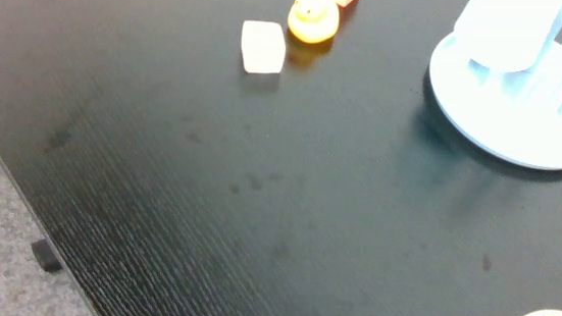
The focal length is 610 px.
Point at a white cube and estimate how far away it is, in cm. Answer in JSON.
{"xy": [261, 40], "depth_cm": 56.8}
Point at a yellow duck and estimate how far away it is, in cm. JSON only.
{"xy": [313, 18], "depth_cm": 59.8}
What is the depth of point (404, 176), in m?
0.533
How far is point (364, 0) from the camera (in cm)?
65.7
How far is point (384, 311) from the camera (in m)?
0.456
